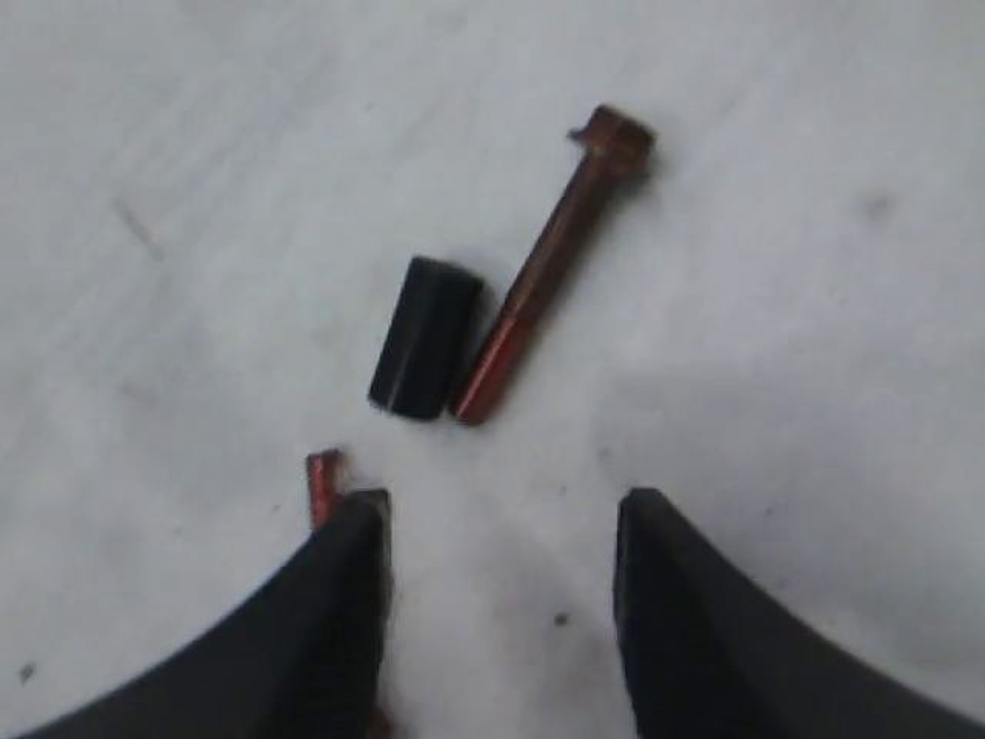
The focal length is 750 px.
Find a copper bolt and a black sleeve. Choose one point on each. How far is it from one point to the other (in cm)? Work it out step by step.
Copper bolt: at (554, 262), depth ≈ 16.3 cm
Black sleeve: at (424, 354), depth ≈ 16.7 cm
Difference in the image plane ≈ 3.5 cm
Depth difference = 16.7 - 16.3 = 0.4 cm
Total distance = √(difference in the image plane² + depth difference²) = √(3.5² + 0.4²) = 3.5 cm
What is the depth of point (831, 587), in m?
0.162
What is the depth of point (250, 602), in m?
0.082
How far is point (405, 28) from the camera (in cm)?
17.8
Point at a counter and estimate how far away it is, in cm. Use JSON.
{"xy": [799, 231], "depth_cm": 15.9}
